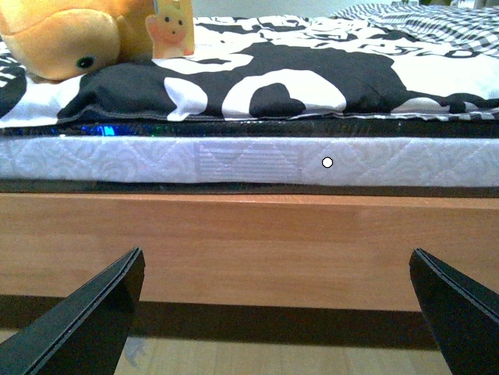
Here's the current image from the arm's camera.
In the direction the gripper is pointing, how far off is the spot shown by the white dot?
~20.7 cm.
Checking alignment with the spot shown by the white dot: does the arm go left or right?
Right.
